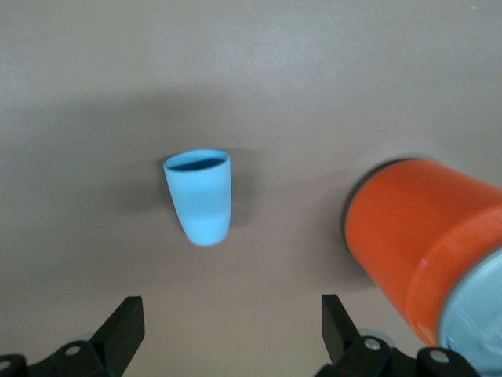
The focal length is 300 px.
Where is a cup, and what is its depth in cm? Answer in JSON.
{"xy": [200, 197], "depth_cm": 33.8}
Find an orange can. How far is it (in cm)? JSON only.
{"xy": [423, 236], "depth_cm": 29.5}
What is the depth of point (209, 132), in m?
0.369
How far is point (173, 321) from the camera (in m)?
0.466
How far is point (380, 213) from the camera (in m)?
0.363
